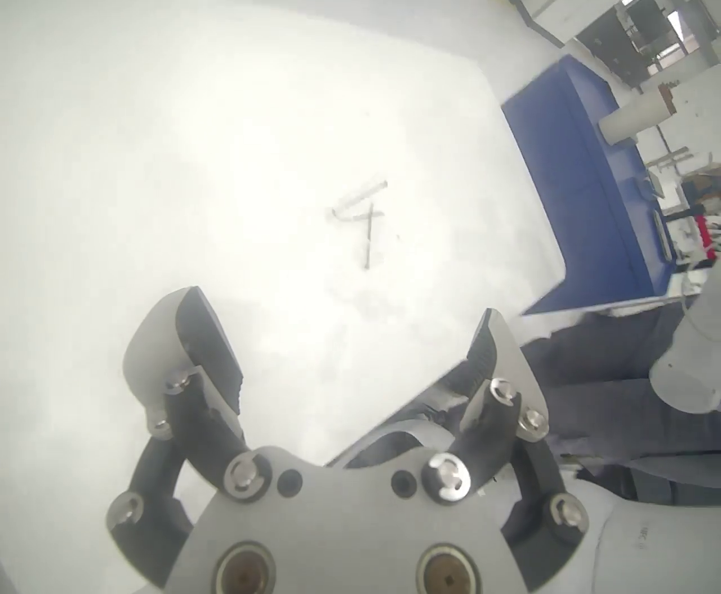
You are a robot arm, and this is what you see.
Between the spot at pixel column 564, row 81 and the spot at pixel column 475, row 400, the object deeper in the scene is the spot at pixel column 564, row 81.
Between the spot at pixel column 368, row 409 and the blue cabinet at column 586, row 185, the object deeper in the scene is the blue cabinet at column 586, row 185.
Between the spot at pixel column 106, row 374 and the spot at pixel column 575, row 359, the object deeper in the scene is the spot at pixel column 575, row 359.
